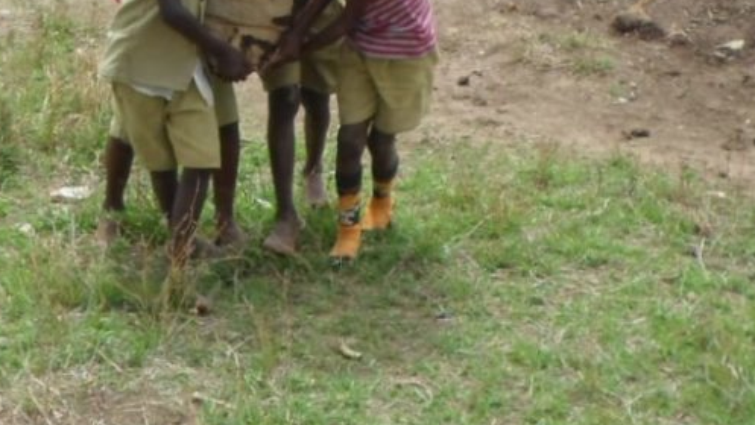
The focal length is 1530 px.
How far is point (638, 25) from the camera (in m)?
6.195
